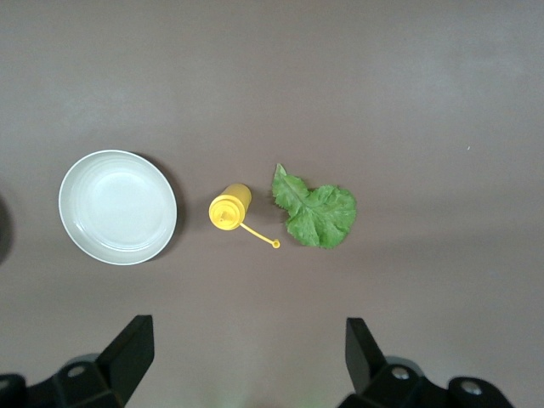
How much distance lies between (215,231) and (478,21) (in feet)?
1.785

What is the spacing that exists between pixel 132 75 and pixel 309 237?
39.3 cm

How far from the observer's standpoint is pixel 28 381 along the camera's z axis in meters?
0.644

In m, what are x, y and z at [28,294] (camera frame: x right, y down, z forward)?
(-0.458, 0.167, 0.607)

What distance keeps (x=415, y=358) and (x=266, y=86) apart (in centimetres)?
57.5

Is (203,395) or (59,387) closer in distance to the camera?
(59,387)

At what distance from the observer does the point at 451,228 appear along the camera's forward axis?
0.578 meters

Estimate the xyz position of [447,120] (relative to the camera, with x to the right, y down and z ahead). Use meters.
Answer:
(0.287, -0.141, 0.540)

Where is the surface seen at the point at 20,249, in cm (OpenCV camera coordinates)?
(-45.8, 8.0, 58.9)

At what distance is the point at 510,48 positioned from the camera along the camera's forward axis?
0.517 metres

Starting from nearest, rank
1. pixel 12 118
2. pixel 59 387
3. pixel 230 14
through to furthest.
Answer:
pixel 59 387, pixel 230 14, pixel 12 118

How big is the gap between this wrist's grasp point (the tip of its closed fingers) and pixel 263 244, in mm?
422

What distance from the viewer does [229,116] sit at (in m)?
0.540

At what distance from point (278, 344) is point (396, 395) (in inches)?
22.59

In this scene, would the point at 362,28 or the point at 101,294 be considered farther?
the point at 101,294

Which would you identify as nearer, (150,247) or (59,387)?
(59,387)

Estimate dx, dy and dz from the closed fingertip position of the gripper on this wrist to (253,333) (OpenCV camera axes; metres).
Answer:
(-0.028, 0.184, 0.458)

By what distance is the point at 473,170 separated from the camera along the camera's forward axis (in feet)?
1.827

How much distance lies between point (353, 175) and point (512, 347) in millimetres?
463

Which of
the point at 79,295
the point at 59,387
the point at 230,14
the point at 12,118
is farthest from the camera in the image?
the point at 79,295

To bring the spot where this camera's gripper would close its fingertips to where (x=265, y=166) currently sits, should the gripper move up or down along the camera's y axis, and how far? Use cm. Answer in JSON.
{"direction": "up", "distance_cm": 12.6}

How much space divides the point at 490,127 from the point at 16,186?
0.814 metres

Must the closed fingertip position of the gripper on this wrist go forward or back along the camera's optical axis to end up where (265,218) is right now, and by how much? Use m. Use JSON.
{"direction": "forward", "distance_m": 0.412}

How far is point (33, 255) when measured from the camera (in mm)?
592

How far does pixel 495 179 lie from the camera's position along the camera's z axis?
560 millimetres

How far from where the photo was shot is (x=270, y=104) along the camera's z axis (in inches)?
21.12

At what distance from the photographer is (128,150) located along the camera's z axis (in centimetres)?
55.2
